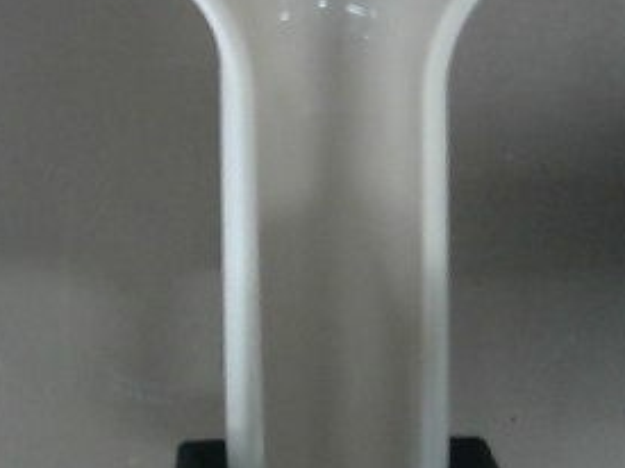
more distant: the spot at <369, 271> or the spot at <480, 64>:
The spot at <480, 64>
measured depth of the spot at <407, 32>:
14.7 cm
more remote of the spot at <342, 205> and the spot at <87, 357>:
The spot at <87, 357>
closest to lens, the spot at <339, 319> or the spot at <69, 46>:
The spot at <339, 319>
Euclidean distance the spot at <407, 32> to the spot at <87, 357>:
11.7 cm
